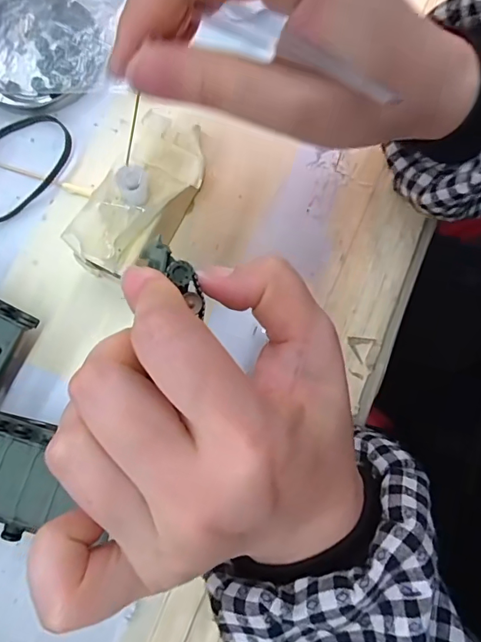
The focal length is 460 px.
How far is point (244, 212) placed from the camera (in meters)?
0.254

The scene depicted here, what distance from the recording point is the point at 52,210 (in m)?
0.254

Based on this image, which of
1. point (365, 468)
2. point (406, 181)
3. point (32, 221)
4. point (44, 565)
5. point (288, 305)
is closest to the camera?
point (44, 565)

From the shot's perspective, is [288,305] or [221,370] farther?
[288,305]

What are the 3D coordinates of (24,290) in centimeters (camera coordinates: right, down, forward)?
(-11.6, -1.7, 24.5)

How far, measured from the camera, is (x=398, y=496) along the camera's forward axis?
0.171 metres

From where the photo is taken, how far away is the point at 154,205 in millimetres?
216

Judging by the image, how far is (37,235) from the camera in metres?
0.251

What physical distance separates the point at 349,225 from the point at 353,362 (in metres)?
0.075

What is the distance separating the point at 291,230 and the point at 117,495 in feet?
0.553

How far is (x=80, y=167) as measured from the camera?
10.09 inches

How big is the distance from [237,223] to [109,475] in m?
0.162

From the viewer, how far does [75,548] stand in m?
0.128

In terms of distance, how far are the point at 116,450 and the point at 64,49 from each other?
0.249 metres

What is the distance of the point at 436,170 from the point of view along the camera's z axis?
0.715 ft

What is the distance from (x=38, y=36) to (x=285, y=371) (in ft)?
0.850

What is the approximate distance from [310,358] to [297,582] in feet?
0.256

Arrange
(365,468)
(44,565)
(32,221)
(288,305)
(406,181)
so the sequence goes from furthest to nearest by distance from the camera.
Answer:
(32,221), (406,181), (365,468), (288,305), (44,565)

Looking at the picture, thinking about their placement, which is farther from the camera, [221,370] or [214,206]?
[214,206]

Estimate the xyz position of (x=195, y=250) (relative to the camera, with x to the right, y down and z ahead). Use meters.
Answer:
(-0.024, -0.039, 0.248)

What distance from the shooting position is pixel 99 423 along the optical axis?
0.418 ft

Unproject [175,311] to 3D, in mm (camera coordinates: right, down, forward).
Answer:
(-18, -3, 125)

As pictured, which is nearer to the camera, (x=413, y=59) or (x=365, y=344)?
(x=413, y=59)
